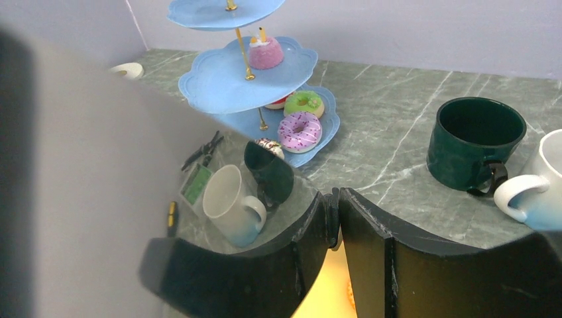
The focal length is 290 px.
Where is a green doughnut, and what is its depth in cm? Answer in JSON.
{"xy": [305, 101], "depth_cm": 47.5}
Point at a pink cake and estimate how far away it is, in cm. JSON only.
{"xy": [266, 51], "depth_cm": 41.6}
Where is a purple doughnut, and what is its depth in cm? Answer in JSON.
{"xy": [299, 132], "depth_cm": 43.3}
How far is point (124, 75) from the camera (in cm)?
70.8
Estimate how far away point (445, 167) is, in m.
0.350
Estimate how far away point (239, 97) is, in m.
0.391
